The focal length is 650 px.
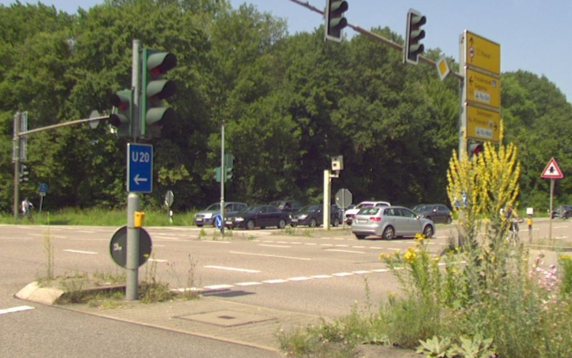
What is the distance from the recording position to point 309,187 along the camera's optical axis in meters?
64.4

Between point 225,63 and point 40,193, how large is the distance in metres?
16.9

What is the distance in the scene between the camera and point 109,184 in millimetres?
49272

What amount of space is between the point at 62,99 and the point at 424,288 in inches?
1631

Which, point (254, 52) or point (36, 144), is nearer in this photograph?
point (36, 144)

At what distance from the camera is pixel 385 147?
64412 mm

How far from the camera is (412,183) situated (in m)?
75.7

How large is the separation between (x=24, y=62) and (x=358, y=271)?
135 feet

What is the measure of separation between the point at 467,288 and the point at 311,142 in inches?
1918

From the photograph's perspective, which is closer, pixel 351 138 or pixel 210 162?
pixel 210 162

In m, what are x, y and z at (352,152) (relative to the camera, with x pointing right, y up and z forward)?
(6.70, 2.58, 65.26)

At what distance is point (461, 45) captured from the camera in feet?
64.0

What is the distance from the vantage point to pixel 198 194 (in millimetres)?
50561

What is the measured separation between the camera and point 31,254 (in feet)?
54.6

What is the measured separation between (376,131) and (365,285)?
49345mm

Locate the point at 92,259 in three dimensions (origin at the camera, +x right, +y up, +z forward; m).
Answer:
(-4.66, -1.87, 15.61)

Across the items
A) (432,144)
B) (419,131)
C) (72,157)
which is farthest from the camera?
(432,144)

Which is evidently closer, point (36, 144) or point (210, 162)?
point (36, 144)

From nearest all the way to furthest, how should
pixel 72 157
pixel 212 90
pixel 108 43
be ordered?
pixel 108 43
pixel 72 157
pixel 212 90

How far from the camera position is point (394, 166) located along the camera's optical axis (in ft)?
222

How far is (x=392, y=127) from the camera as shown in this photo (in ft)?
202

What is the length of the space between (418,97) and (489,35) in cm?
4516

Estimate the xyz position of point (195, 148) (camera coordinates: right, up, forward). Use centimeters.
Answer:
(-723, 238, 5186)
